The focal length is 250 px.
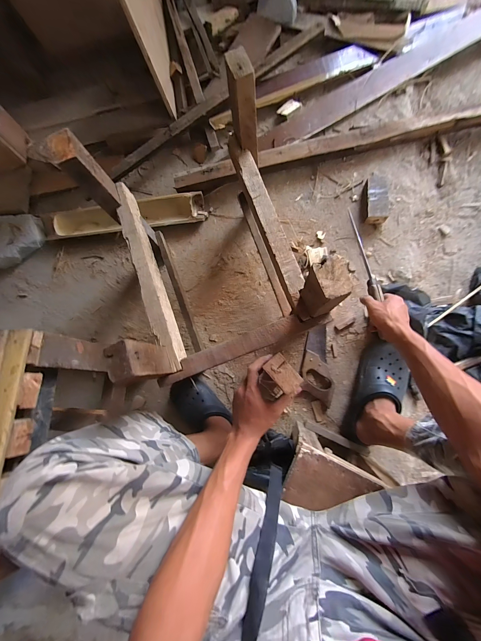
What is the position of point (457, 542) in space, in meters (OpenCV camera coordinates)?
(0.250, 0.255, 0.293)

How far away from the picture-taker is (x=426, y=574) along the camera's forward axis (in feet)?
1.03

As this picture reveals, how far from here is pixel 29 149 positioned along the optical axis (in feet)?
3.10

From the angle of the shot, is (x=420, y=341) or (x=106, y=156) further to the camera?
(x=106, y=156)

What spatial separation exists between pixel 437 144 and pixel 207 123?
73.9 cm

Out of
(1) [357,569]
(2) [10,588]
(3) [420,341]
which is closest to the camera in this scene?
(1) [357,569]

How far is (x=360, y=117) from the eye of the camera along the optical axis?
0.82 m

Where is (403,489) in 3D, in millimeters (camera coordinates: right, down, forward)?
(249, 259, 390)

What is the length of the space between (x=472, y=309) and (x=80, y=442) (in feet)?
3.10

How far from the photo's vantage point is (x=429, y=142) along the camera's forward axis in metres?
0.80

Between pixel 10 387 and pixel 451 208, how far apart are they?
1.18m

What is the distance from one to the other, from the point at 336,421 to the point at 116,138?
115.9 cm

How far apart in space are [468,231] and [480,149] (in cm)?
26.9

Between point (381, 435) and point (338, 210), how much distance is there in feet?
2.11

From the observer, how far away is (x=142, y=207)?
845 mm

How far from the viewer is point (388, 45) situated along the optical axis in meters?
0.81

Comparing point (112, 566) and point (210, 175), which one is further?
point (210, 175)

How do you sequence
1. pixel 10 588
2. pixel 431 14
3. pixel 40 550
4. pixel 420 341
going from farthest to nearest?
pixel 431 14
pixel 10 588
pixel 420 341
pixel 40 550

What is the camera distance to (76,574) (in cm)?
29.1

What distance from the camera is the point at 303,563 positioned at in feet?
1.20

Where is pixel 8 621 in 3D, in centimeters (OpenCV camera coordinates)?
(-63.7, 82.9, 70.0)

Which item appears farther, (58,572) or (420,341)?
(420,341)

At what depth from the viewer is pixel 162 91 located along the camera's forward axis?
0.81m
